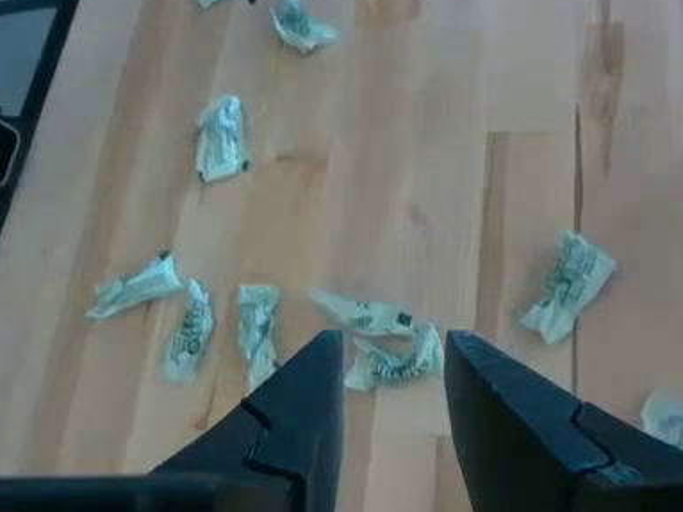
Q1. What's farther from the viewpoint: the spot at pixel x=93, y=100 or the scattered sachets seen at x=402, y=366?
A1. It would be the spot at pixel x=93, y=100.

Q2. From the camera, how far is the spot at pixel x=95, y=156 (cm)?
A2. I'd estimate 38.9 cm.

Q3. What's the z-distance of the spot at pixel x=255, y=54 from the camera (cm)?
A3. It's about 37.5 cm away.

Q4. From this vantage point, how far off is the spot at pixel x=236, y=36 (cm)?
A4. Approximately 38.6 cm.

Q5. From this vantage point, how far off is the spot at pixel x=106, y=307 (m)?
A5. I'd estimate 0.332 m.

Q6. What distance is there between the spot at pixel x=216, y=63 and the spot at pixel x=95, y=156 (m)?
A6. That's roughly 0.102 m.

